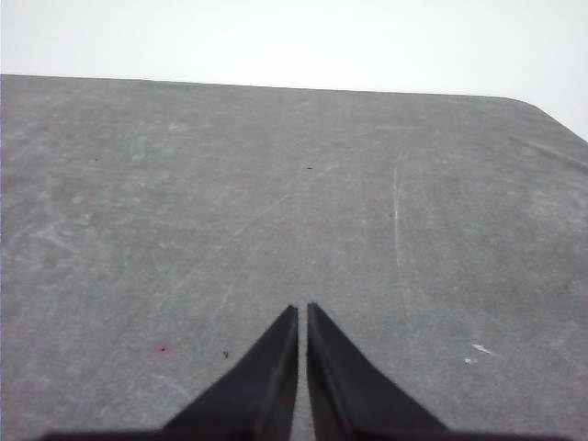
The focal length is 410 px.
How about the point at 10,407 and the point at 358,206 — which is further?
the point at 358,206

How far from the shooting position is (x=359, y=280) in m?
0.31

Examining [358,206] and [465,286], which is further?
[358,206]

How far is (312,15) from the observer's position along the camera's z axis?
634 mm

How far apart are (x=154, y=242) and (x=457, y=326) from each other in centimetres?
23.3

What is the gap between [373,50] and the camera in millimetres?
662

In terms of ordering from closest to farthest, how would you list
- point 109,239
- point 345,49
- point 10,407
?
point 10,407
point 109,239
point 345,49

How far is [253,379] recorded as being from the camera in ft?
0.27

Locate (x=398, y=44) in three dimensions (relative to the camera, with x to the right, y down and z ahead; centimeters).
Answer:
(15.1, -27.5, 65.6)

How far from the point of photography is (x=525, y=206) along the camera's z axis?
0.41m

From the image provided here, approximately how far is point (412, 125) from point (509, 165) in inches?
5.75

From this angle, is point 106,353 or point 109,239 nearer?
point 106,353

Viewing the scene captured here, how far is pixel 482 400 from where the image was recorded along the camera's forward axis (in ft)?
0.76

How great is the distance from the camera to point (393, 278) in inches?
12.26

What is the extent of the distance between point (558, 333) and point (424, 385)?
10.9 cm

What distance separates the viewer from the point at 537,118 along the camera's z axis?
24.92 inches

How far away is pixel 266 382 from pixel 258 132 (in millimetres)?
472

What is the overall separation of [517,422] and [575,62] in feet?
2.17

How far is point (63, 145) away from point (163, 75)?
0.27 meters

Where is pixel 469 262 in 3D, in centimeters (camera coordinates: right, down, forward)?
(13.4, 3.4, 33.4)

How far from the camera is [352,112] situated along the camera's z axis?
611mm

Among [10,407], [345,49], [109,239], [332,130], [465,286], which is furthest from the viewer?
[345,49]

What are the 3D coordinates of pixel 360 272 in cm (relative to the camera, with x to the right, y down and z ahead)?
(4.5, 4.0, 31.5)
